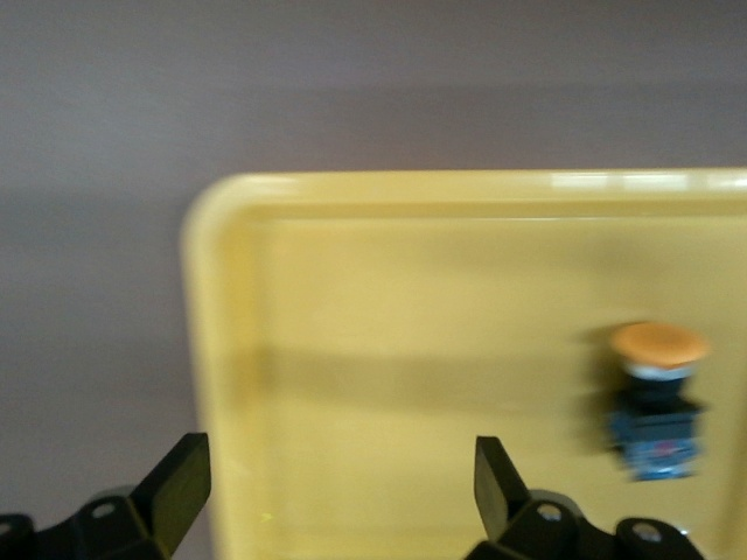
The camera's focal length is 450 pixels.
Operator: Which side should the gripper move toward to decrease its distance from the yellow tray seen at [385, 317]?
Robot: right
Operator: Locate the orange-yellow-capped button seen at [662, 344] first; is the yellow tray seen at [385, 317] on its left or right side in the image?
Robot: left
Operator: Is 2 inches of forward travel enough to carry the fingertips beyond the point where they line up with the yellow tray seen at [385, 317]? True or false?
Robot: false
